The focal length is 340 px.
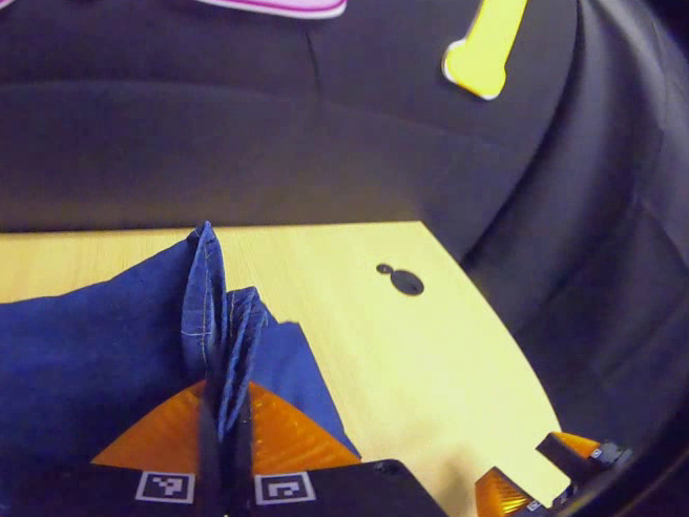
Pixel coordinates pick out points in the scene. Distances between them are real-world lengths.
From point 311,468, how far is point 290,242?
1.376 feet

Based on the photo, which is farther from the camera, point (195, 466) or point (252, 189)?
point (252, 189)

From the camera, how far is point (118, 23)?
5.63 inches

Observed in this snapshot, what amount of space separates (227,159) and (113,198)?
0.137 m

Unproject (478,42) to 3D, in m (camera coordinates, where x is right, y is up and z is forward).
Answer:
(0.197, 0.278, 0.310)

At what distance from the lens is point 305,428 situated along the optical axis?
10.6cm

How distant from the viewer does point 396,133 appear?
1.270 ft

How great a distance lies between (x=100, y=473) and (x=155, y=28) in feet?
0.957

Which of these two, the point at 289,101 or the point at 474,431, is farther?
the point at 474,431

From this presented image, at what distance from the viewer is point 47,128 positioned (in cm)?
18.1

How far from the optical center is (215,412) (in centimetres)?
10.9

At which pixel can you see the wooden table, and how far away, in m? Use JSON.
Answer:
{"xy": [440, 354], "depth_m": 0.445}

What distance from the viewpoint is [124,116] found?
21.5cm

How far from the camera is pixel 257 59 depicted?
231 mm

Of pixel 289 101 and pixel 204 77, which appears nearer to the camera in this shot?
pixel 204 77

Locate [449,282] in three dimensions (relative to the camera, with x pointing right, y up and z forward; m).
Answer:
(0.185, -0.047, 0.568)

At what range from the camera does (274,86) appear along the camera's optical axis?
0.862ft

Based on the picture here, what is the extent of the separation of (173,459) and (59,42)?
29.5 centimetres
